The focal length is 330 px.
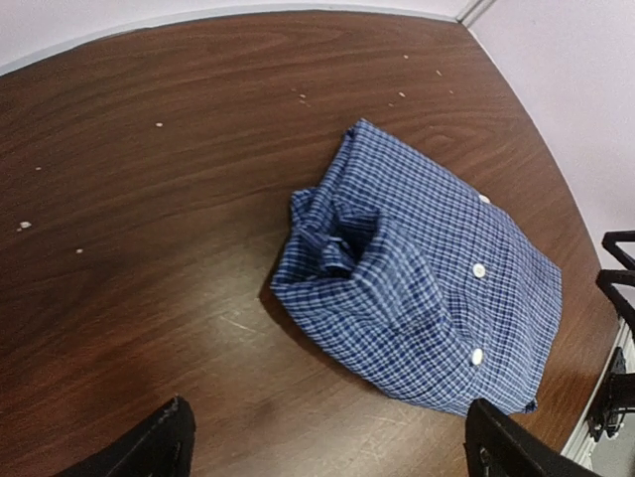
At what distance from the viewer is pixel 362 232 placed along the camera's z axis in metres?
0.224

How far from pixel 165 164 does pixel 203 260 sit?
0.280ft

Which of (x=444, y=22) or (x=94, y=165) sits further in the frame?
(x=444, y=22)

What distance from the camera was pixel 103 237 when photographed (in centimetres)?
20.7

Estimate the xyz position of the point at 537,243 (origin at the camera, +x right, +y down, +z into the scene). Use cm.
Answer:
(29.9, -0.7, 40.8)

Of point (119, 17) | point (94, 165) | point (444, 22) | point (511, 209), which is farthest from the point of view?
point (444, 22)

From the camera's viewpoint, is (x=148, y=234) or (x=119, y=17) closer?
(x=148, y=234)

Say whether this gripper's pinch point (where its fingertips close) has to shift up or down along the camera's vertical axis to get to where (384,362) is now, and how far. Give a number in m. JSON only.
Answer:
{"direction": "down", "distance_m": 0.026}

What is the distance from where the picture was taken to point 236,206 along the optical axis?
0.255 meters

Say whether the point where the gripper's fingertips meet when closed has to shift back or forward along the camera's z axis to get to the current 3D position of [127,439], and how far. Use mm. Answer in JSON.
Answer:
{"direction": "back", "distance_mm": 29}

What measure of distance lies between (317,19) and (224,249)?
32.4 centimetres

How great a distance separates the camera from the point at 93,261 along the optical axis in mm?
200

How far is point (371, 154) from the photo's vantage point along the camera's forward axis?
0.945 feet

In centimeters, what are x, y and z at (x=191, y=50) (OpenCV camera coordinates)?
(-13.4, -19.9, 27.7)

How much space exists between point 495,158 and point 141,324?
463 mm

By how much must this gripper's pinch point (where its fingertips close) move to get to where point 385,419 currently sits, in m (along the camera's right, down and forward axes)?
(0.049, 0.091, 0.161)

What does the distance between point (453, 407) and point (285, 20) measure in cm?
44.4

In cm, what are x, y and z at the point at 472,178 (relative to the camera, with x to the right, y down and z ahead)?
(18.3, -8.7, 38.2)

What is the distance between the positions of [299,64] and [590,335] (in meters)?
0.593

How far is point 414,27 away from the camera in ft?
1.467

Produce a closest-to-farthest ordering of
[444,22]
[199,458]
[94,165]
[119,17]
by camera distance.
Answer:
[199,458], [94,165], [119,17], [444,22]

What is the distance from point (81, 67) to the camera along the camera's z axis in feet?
0.743

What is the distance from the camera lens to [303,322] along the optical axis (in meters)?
0.219

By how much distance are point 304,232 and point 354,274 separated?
6.8 centimetres

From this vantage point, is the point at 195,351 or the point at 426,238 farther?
the point at 426,238

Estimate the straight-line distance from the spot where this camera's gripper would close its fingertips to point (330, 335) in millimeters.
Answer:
124

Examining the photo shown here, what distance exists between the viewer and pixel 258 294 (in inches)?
9.57
